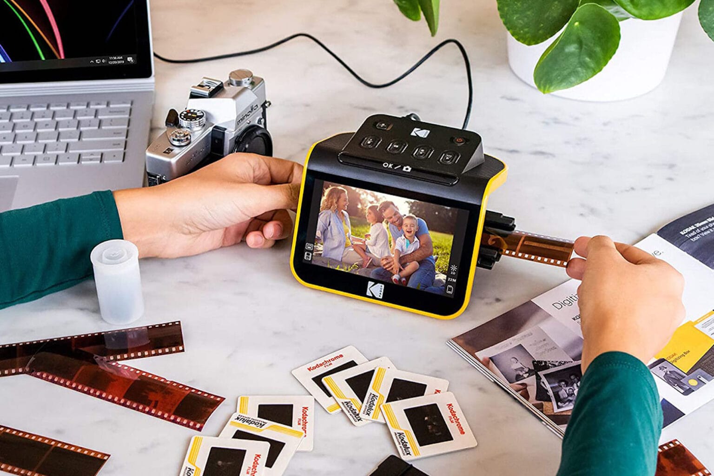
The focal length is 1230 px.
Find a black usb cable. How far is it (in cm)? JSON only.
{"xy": [348, 67], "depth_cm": 113.4}
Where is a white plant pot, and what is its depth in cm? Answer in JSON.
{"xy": [620, 69], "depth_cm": 105.8}
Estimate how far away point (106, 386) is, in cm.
80.6
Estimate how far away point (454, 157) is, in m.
0.855
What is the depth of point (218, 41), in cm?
116.8
